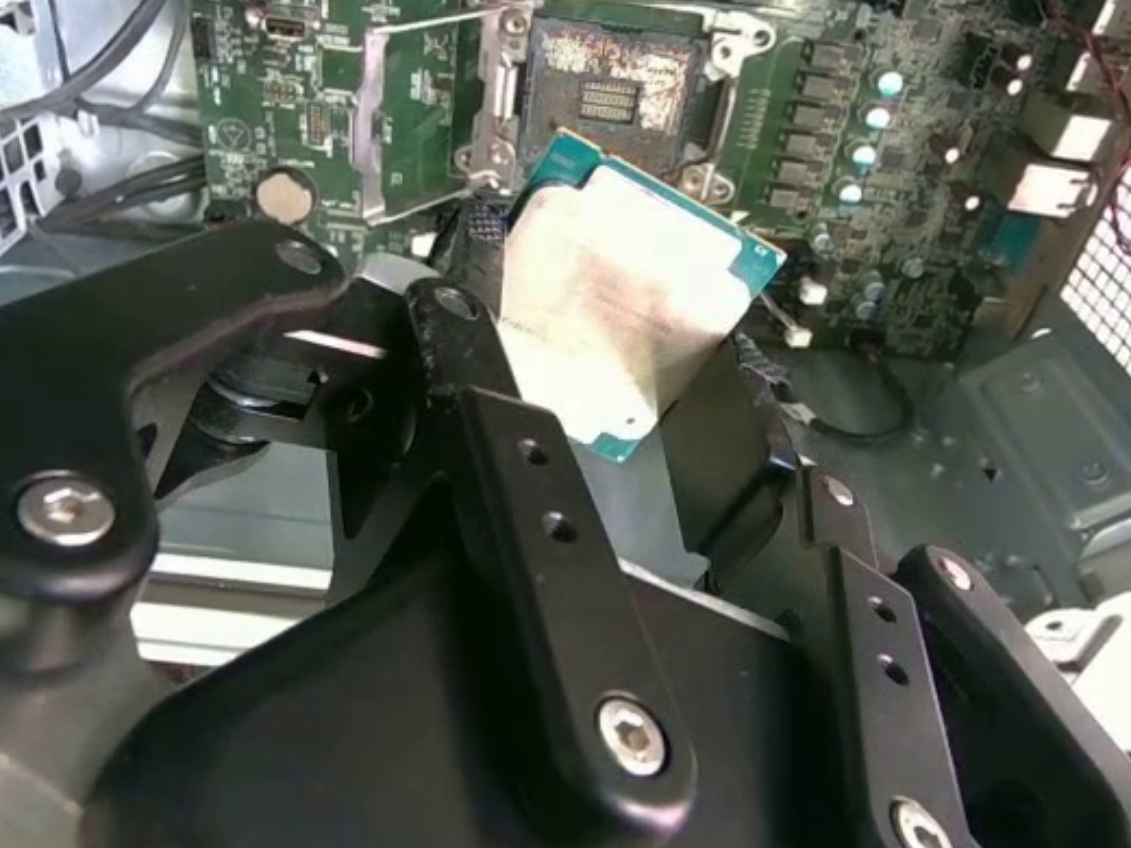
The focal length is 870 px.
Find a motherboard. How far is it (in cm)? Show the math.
Pixel: (805, 33)
Edges: (201, 101), (1101, 101)
Size in the image = 1101 - 201 = 900 px
Physical size ~ 30.3 cm
Depth = focal length * physical size / size in the image = 870 * 30.3 / 900 = 29.3 cm
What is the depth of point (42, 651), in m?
0.059
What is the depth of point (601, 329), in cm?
14.3
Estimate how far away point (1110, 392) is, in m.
0.266
